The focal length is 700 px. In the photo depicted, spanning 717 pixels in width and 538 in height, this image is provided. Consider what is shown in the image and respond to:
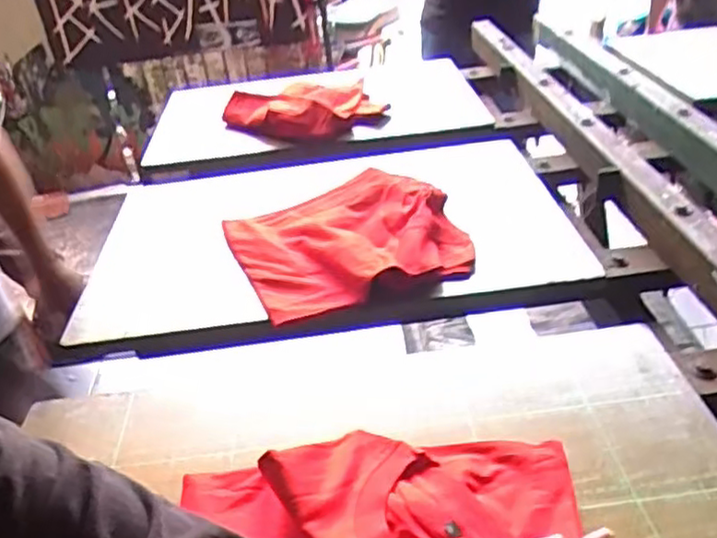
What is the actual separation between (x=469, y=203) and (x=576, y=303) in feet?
1.11

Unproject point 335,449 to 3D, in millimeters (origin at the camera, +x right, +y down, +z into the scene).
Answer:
(-18, 140, 543)

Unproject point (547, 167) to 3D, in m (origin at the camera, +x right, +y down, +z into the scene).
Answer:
(0.265, -0.143, 0.976)

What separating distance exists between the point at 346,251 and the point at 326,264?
2.8cm

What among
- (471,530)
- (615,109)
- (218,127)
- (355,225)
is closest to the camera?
(471,530)

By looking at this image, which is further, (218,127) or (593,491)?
(218,127)

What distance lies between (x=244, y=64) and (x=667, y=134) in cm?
209.2

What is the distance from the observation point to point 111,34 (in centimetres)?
260.0

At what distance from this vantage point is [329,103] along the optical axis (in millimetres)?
1117

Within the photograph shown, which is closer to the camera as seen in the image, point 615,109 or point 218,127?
point 615,109

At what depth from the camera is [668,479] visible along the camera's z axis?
519 millimetres

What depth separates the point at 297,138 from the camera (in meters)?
1.13

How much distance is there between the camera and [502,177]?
113.0 centimetres

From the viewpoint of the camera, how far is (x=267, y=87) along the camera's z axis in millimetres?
1300

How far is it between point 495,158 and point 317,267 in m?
0.45

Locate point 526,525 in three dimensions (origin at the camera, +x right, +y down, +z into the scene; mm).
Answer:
(120, 183, 496)

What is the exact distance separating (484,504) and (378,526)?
84mm

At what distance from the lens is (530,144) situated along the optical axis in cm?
116.8

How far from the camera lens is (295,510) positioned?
18.44 inches

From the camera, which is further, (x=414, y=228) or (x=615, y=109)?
(x=615, y=109)

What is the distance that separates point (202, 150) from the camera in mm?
1418

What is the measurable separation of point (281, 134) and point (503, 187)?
0.37 meters

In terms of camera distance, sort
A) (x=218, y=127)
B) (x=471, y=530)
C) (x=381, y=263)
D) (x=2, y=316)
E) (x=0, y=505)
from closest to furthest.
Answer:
(x=0, y=505) → (x=471, y=530) → (x=381, y=263) → (x=2, y=316) → (x=218, y=127)
